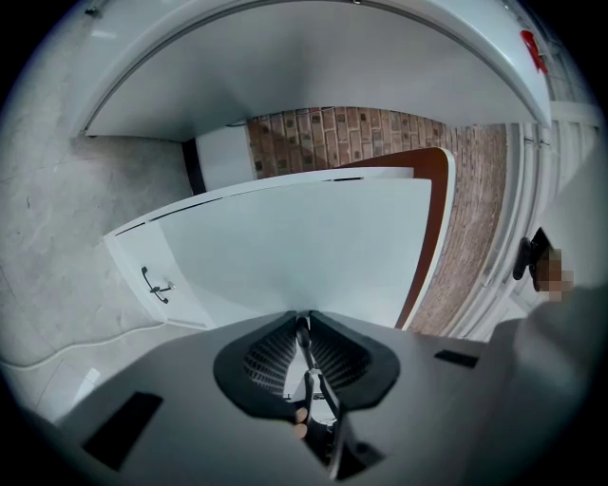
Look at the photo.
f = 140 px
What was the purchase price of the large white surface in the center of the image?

The photo cannot show that.

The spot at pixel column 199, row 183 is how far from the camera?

62.8 cm.

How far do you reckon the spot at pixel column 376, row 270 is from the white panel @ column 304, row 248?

5.4 cm.

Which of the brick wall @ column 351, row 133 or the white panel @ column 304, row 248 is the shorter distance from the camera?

The white panel.

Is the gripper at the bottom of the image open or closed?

The gripper is closed.

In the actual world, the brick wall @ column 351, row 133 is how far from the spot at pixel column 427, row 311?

178.0 cm.

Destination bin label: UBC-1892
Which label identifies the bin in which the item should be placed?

Bin UBC-1892

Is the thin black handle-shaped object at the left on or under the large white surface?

On

